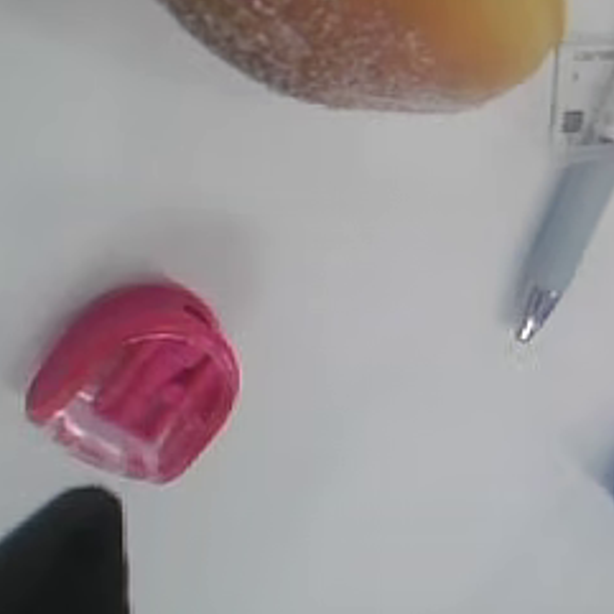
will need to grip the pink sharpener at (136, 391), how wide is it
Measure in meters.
~0.038 m

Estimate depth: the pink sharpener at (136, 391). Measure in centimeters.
~26.1 cm

